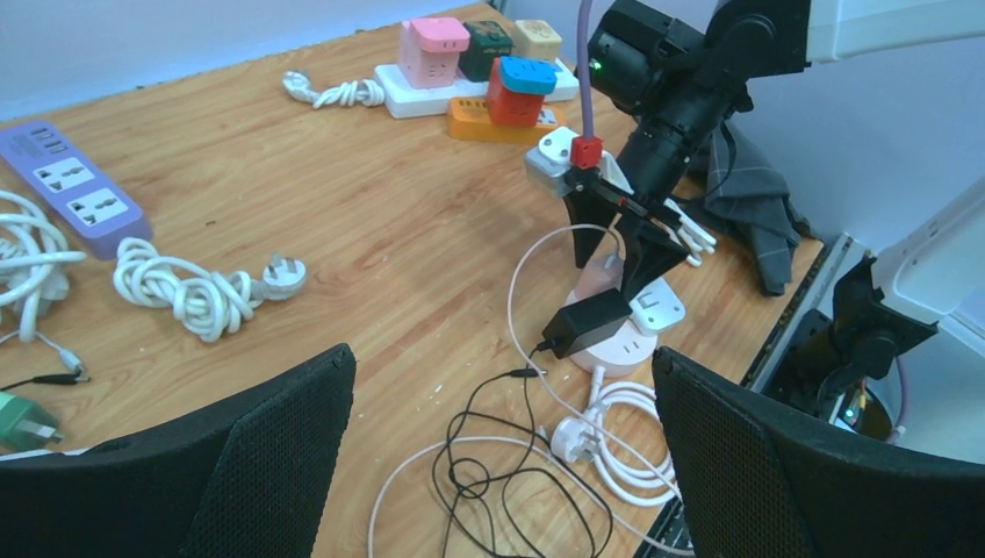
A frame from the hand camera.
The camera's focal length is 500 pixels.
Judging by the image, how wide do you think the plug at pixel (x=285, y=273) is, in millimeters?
About 36 millimeters
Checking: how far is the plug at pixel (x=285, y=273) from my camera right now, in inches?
About 16.9 inches
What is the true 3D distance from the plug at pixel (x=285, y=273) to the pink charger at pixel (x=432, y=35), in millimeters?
About 344 millimeters
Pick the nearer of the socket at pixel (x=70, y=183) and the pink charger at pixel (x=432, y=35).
The socket
